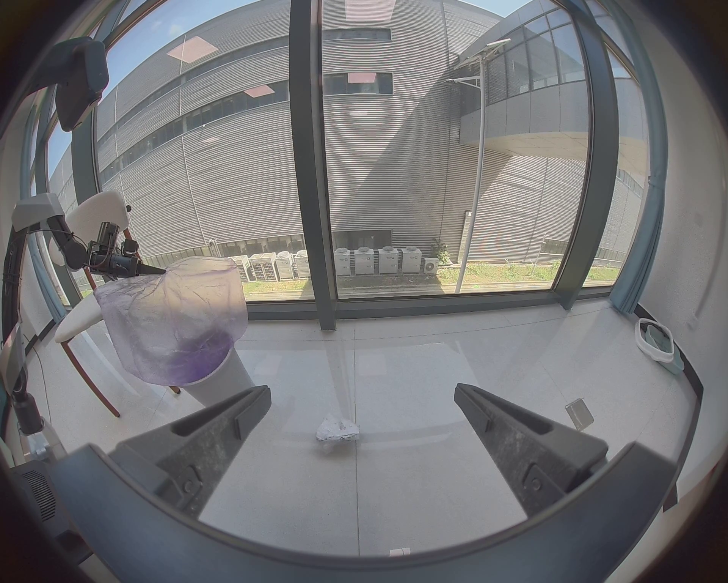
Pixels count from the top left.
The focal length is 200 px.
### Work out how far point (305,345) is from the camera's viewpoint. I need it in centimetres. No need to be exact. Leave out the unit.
79

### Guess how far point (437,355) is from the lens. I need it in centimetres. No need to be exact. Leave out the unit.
71

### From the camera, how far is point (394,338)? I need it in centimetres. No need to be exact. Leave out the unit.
80

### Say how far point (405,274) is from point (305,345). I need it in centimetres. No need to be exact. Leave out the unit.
55

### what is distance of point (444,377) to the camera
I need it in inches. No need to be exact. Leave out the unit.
25

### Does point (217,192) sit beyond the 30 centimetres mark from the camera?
Yes.

